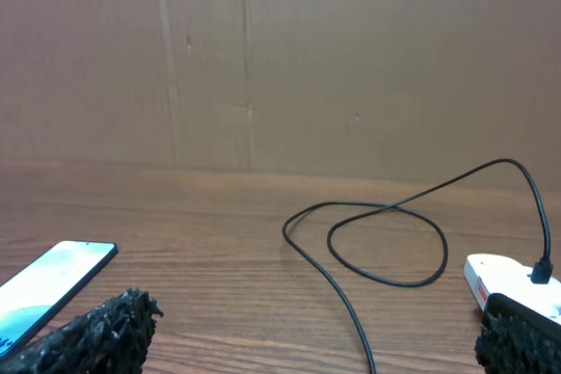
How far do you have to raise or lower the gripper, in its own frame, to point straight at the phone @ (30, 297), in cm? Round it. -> 16 centimetres down.
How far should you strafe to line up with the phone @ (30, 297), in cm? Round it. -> 29 centimetres left.
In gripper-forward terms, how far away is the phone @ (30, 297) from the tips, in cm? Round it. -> 18 centimetres.
